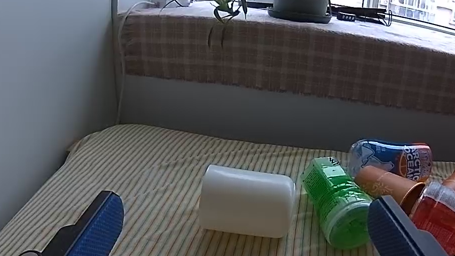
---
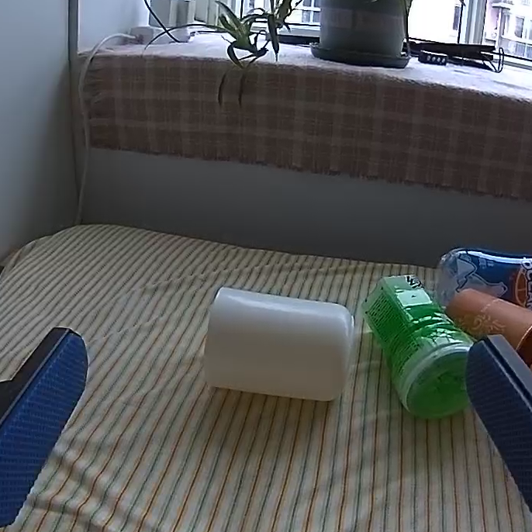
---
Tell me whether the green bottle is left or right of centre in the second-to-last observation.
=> Right.
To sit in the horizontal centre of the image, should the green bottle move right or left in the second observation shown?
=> Left.
